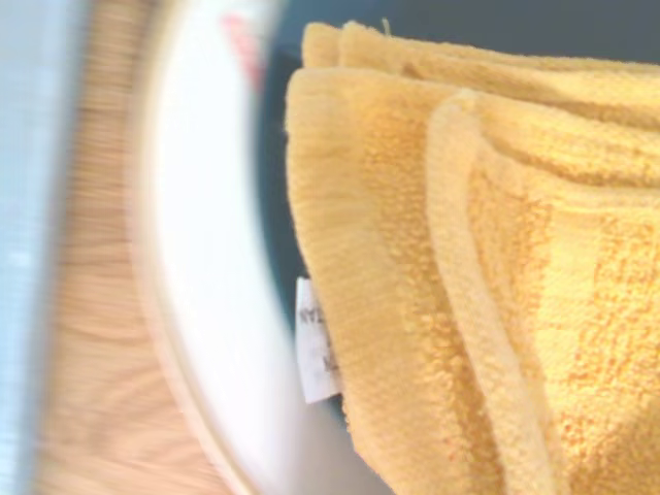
Depth of the surface at (96, 467) from the viewer?

17.1 cm

Give the depth of the surface at (220, 96) relative to the camera.

17.1 cm

What's the spatial distance between the surface at (96, 467) and the surface at (172, 234)?

6.8 cm

Less than 9 cm between the lens and the surface at (172, 234)?

no

The surface at (257, 67) is how far from the camera?

17.2 cm

I'd like the distance from the camera to the surface at (127, 143).

17.8 cm

How far does the camera sit from the surface at (106, 284)?

17.5 cm

